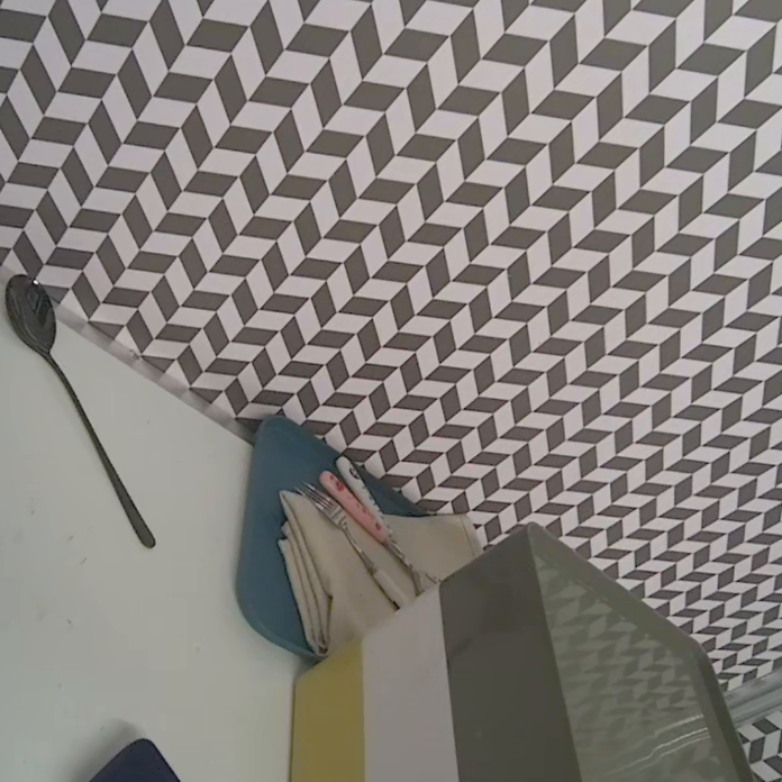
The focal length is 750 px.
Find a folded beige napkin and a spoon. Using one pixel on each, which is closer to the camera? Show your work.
Folded beige napkin: at (326, 567), depth: about 58.4 cm
Spoon: at (76, 398), depth: about 52.9 cm
Comparison: 52.9 < 58.4
Closer: spoon
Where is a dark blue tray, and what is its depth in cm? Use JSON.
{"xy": [274, 517], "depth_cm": 61.0}
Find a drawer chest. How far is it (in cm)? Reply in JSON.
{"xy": [549, 751], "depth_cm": 35.8}
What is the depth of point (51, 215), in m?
0.550
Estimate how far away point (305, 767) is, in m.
0.484
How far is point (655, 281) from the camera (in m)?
0.587
